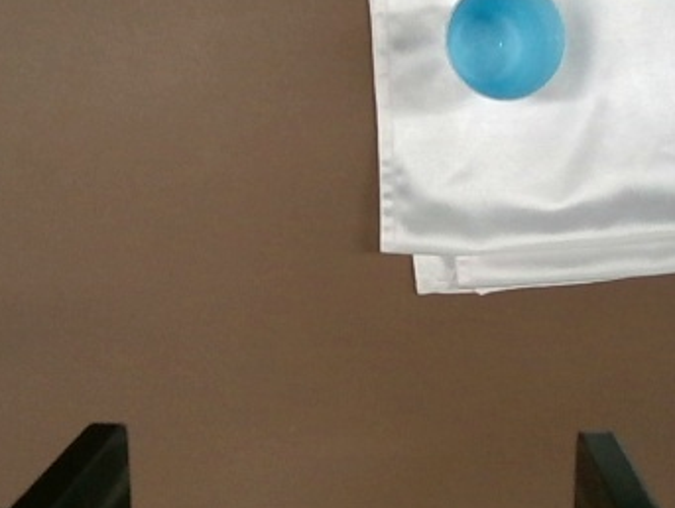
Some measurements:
(1) The spot at (24, 394) or the spot at (487, 156), farther from camera?
Solution: the spot at (24, 394)
(2) what depth is the spot at (189, 438) at
Solution: 24.9 inches
(3) What's the depth of the spot at (620, 99) in this frame?
Solution: 20.9 inches
(4) So how far away from us is the spot at (79, 130) in this picture?
Solution: 23.0 inches
